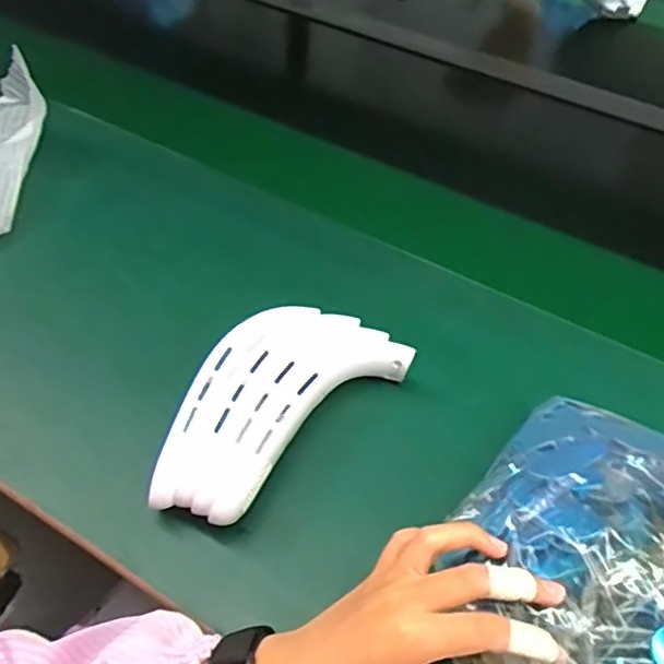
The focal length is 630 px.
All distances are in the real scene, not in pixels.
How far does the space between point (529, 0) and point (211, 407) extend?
1429 mm

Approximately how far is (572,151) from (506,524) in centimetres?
188.8

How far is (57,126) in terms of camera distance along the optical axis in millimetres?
712

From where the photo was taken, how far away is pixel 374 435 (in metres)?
0.527

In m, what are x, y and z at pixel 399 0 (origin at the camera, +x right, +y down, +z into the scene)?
(0.122, -0.603, 1.154)

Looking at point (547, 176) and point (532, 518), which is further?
point (547, 176)

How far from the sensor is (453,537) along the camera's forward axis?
33.8 cm

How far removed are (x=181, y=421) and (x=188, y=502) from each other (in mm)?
56

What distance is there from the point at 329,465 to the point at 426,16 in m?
1.025

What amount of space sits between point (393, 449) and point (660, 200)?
73.22 inches

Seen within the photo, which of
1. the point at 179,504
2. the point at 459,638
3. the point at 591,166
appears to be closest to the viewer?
the point at 459,638

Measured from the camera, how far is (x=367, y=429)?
525 mm

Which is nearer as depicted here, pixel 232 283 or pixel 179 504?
pixel 179 504

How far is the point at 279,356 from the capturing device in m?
0.495

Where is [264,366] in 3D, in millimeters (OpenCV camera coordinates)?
(-51, 26, 485)

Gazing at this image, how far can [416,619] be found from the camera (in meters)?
0.314

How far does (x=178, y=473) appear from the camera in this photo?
42.9 centimetres

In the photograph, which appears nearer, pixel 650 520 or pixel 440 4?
pixel 650 520

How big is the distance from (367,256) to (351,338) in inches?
5.47

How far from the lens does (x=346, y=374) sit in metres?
0.505

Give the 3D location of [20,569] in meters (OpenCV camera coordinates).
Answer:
(-0.282, 0.215, 0.574)

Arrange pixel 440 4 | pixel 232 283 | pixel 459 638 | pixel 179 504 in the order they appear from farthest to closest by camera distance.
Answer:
pixel 440 4
pixel 232 283
pixel 179 504
pixel 459 638

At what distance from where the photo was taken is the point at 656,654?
314 mm
